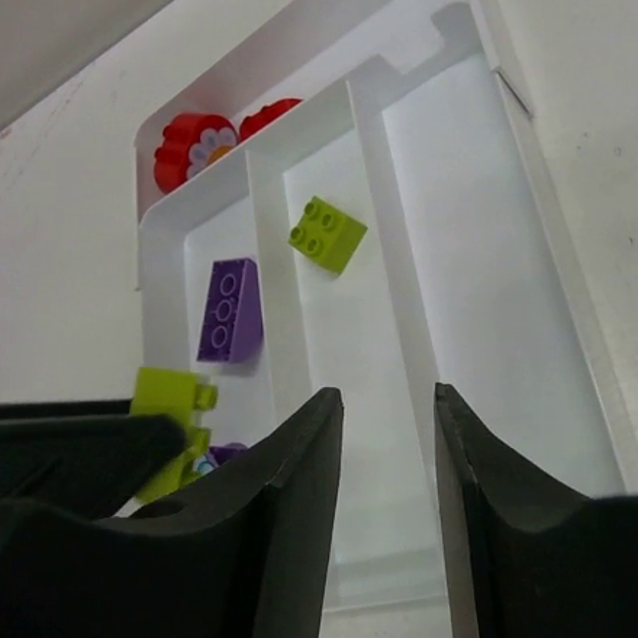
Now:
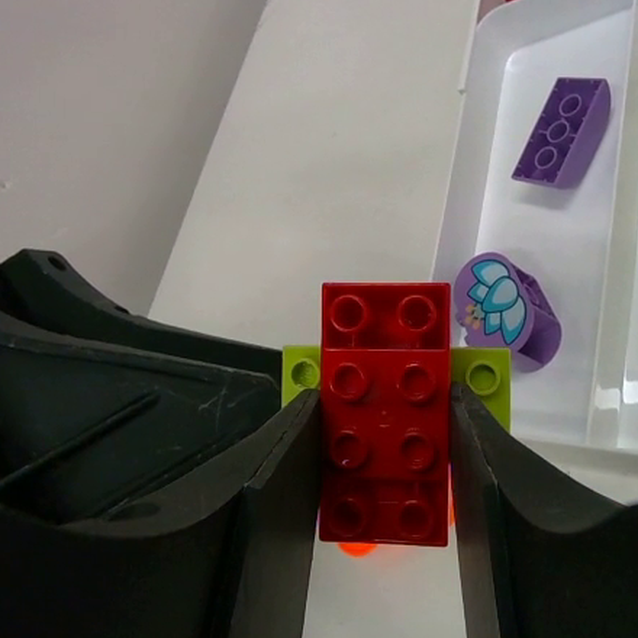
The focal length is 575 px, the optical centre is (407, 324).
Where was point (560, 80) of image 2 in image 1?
[216, 263]
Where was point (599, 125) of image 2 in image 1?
[257, 296]
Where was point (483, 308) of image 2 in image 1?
hidden
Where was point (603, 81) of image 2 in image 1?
[247, 260]
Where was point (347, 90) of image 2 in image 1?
[60, 288]
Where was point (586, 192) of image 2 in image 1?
[266, 355]
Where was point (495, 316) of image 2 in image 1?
hidden
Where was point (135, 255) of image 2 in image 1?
out of view
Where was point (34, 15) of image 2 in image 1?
out of view
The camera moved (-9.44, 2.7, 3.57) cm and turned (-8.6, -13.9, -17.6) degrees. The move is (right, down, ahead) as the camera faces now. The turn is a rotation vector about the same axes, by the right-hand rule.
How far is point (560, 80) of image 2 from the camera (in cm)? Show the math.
In image 1: (216, 263)
Lens distortion: small
With the camera's turn undone = (216, 263) rotated by (8.6, 13.9, 17.6) degrees = (396, 145)
Parallax in x = 396 - 560 = -164 px
Pixels from centre = 396 - 407 = -11 px
Depth = (focal length · move right - pixels from centre · move ahead) / parallax = (575 · (-9.44) - (-11) · 3.57) / (-164) = (-5428 - (-39.27)) / (-164) = -5388.73 / (-164) = 32.9 cm
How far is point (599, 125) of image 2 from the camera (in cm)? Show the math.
In image 1: (257, 296)
Lens distortion: small
With the camera's turn undone = (257, 296) rotated by (8.6, 13.9, 17.6) degrees = (425, 188)
Parallax in x = 425 - 599 = -174 px
Pixels from centre = 425 - 407 = 18 px
Depth = (focal length · move right - pixels from centre · move ahead) / parallax = (575 · (-9.44) - 18 · 3.57) / (-174) = (-5428 - 64.26) / (-174) = -5492.26 / (-174) = 31.6 cm
